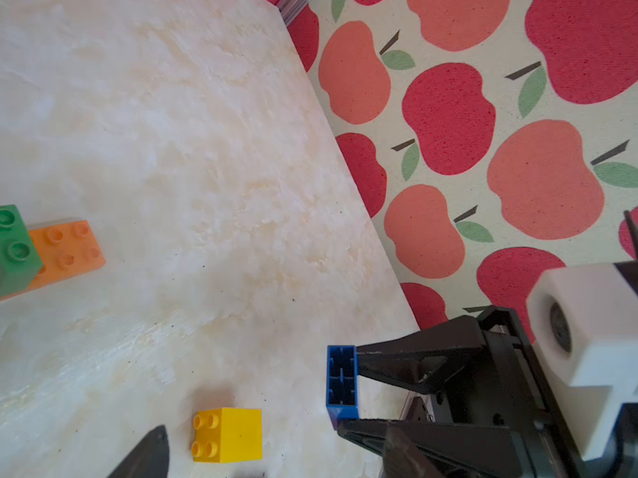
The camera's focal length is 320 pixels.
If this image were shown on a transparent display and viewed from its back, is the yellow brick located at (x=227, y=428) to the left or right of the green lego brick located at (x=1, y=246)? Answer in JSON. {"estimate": "left"}
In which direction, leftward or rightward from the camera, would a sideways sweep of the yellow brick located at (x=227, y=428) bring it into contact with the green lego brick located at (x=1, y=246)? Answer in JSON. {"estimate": "leftward"}
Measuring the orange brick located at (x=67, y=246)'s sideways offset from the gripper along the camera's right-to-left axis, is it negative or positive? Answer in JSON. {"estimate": "positive"}
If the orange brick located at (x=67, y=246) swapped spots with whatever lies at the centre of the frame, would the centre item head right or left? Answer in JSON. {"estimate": "left"}
